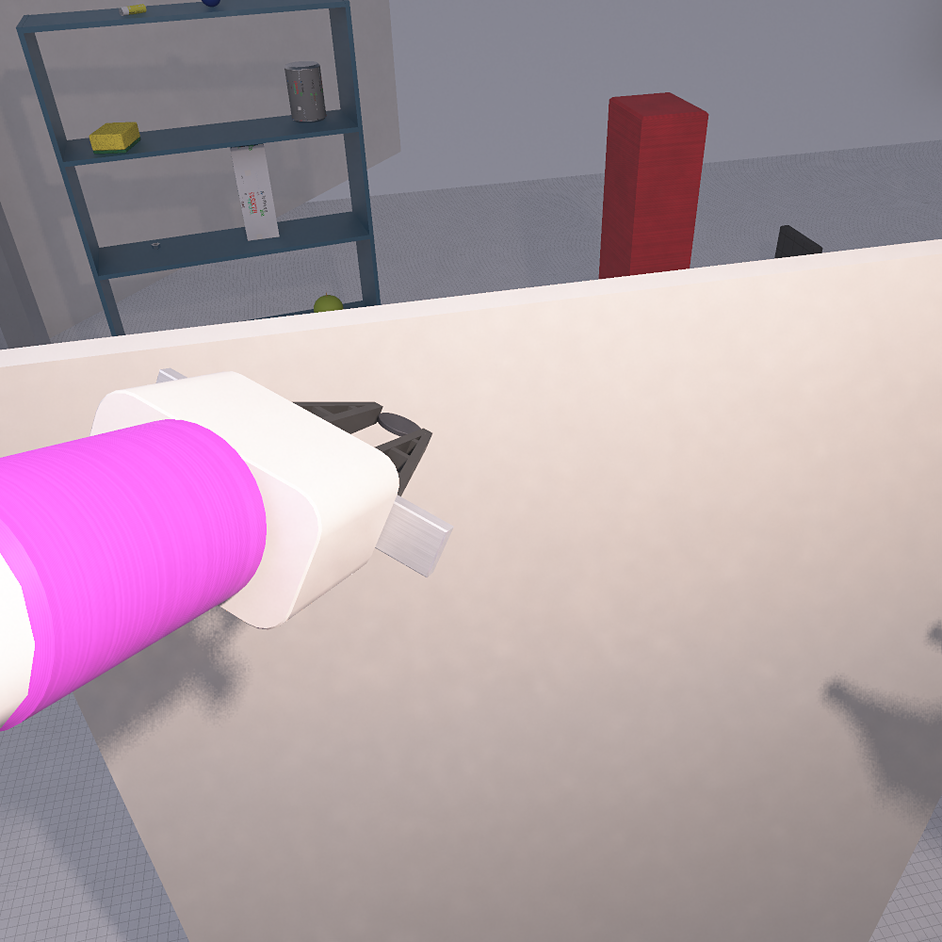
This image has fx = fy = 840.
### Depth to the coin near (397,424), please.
~33 centimetres

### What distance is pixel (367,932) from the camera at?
~79 centimetres

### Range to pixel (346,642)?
~57 centimetres

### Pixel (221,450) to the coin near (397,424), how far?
~14 centimetres

